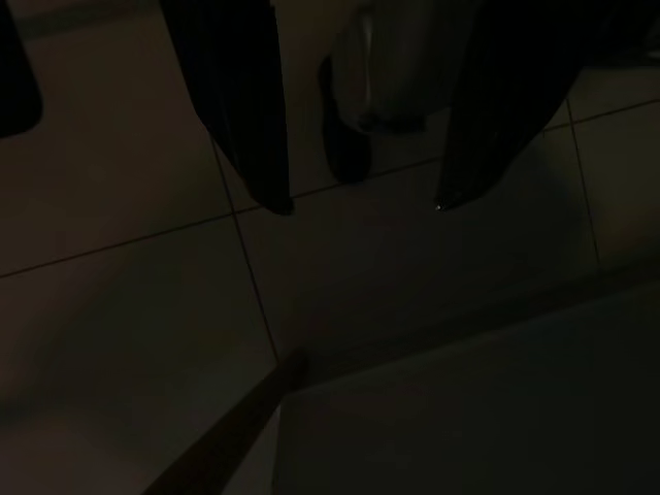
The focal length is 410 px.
[request] Is the spot at pixel (271,341) at less than 290 mm from the camera?
[reply] No
[request] Estimate depth: the spot at pixel (63,267). Roughly is fine. Answer in a sentence.
[reply] I'd estimate 655 mm.
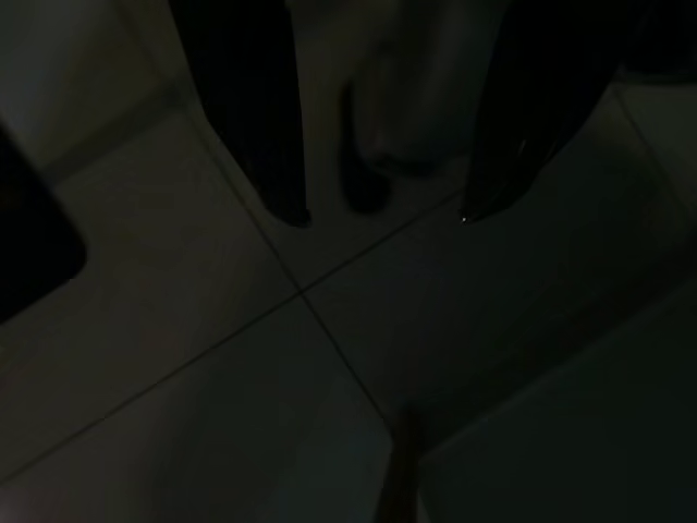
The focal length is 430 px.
[request] Is the spot at pixel (384,201) at less than 500 mm from the camera?
[reply] No
[request] Estimate depth: the spot at pixel (133,376). Roughly is fine. Answer in a sentence.
[reply] I'd estimate 673 mm.
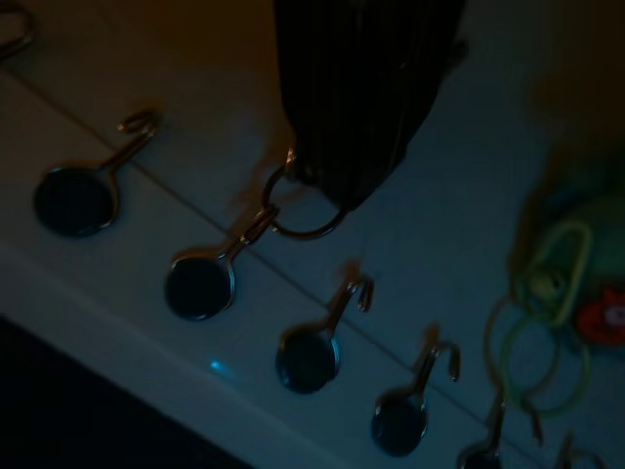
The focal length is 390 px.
[request] Is the spot at pixel (166,143) at less than 60 mm from the camera?
[reply] No
[request] Estimate depth: the spot at pixel (491,409). Roughly is fine. Answer in a sentence.
[reply] I'd estimate 146 mm.
